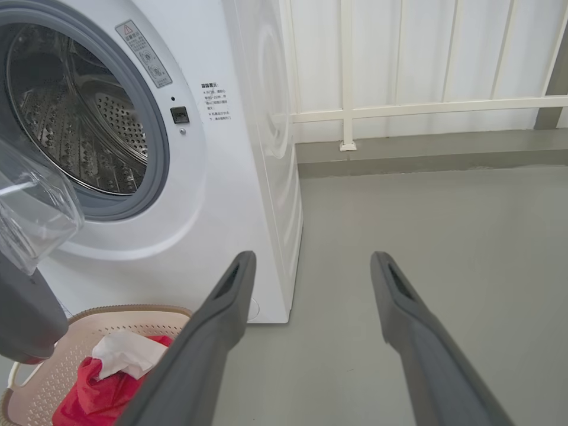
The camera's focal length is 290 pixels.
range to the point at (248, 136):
0.416 meters.
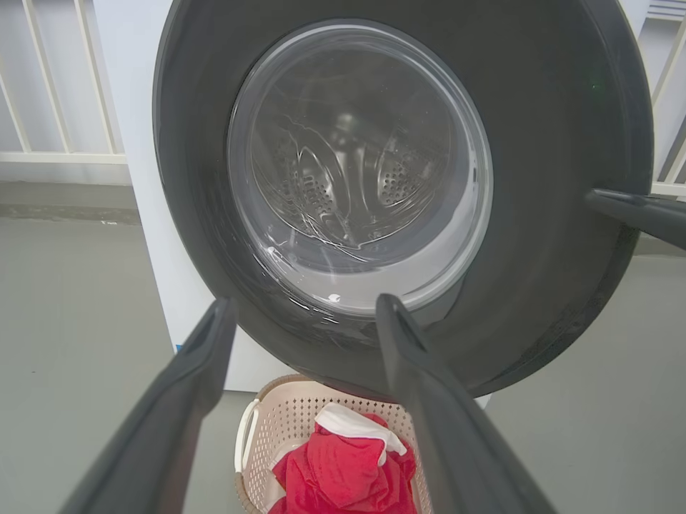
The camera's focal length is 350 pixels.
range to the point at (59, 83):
1.174 meters.
